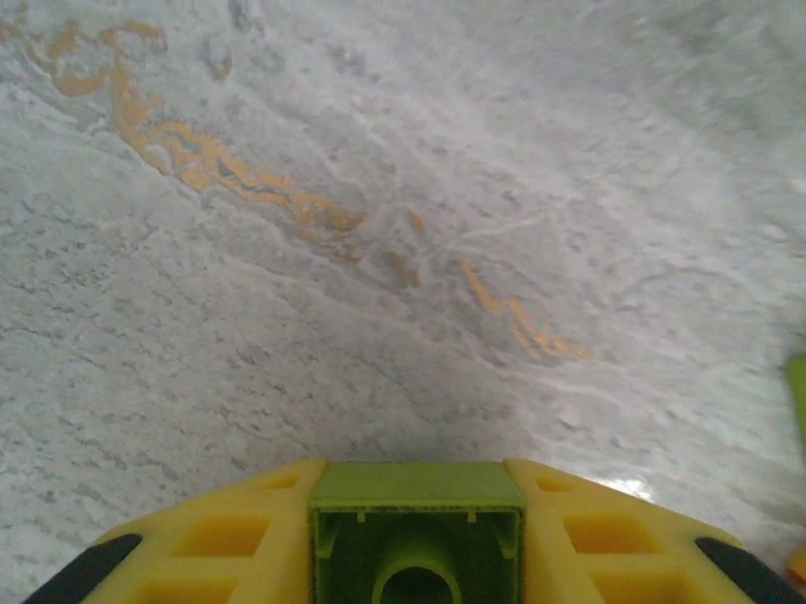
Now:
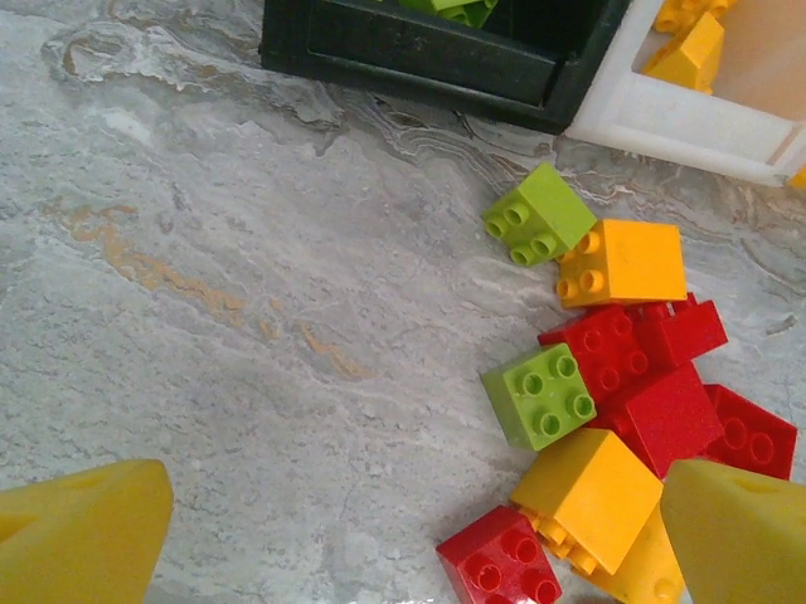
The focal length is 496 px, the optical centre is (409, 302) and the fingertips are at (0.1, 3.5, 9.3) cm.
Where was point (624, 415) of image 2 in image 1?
out of view
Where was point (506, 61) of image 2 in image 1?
out of view
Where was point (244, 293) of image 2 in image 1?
[363, 200]
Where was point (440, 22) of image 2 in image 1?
out of view
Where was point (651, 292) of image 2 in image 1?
out of view
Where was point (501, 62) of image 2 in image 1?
out of view
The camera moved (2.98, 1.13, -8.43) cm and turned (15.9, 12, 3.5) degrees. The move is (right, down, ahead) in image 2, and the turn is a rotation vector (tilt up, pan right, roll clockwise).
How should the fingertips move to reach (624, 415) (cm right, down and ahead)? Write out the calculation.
Match in image 1: out of view, so can't triangulate
Depth ≈ 18.6 cm
Right of the camera = (x − centre x) × depth / focal length = (624 − 409) × 18.6 / 496 = 8.1 cm
Down from the camera = (y − centre y) × depth / focal length = (415 − 302) × 18.6 / 496 = 4.2 cm
Offset = (right, down, depth) − fingertips = (8.1, 4.2, 18.6) − (0.1, 3.5, 9.3) = (8.0, 0.7, 9.3) cm
If I closed now, would that point be between the fingertips? no
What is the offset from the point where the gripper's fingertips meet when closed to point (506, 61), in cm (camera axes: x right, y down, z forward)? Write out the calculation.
Match in image 1: out of view, so can't triangulate
Depth ≈ 17.8 cm
Right of the camera ≈ 3.5 cm
Down from the camera ≈ -8.8 cm
Offset = (right, down, depth) − fingertips = (3.5, -8.8, 17.8) − (0.1, 3.5, 9.3) = (3.4, -12.3, 8.5) cm
If I closed now, would that point be between the fingertips? no
